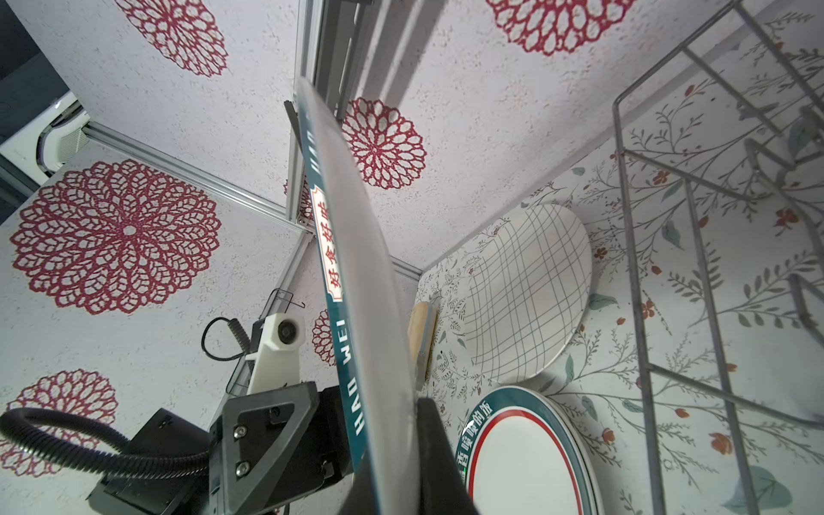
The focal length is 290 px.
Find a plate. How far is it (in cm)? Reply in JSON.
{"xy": [528, 294], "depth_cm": 42.3}
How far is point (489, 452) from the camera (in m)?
0.37
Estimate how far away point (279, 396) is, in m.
0.19
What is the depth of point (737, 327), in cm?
21.4
